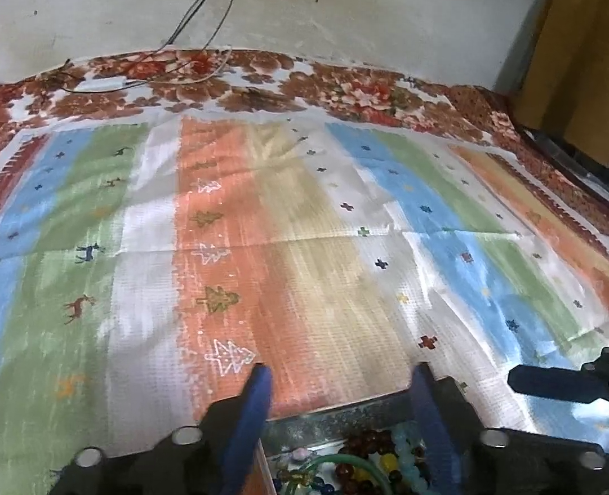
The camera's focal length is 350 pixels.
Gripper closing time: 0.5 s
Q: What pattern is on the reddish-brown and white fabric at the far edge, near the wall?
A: A floral pattern
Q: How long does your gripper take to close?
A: 0.5 s
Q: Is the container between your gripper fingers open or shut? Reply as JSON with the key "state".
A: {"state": "open"}
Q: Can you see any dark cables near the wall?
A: Yes, dark cables are visible.
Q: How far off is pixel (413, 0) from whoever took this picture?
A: 0.915m
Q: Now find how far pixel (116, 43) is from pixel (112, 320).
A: 0.932m
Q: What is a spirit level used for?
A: A spirit level is used to check whether a surface is perfectly horizontal or vertical.
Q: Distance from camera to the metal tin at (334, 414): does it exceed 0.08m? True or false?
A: true
